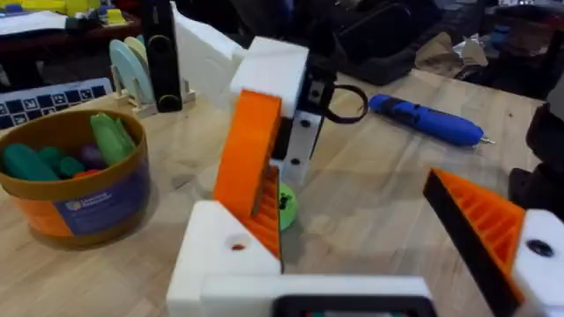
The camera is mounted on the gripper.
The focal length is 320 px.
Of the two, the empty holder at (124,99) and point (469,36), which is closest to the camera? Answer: the empty holder at (124,99)
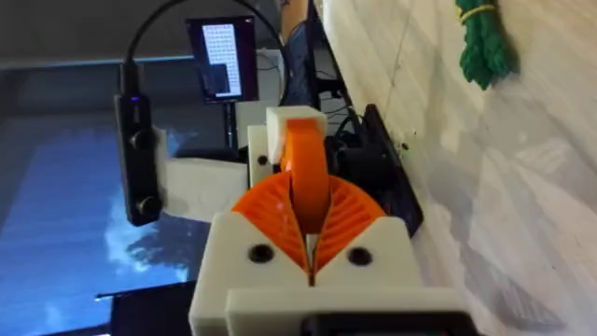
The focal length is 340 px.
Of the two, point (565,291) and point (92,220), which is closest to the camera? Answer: point (565,291)
